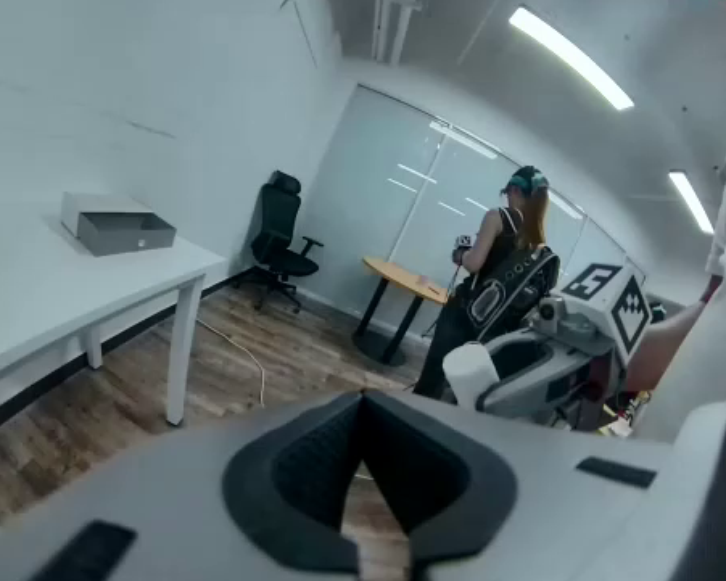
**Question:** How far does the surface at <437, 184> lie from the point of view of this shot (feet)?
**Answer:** Approx. 8.3 feet.

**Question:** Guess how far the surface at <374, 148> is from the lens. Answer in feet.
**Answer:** Approx. 7.9 feet.

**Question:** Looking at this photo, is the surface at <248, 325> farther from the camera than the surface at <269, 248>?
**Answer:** No.

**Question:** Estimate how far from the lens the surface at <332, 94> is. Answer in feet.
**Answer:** Approx. 7.3 feet.

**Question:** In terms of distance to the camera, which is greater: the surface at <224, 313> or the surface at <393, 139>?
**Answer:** The surface at <393, 139>.

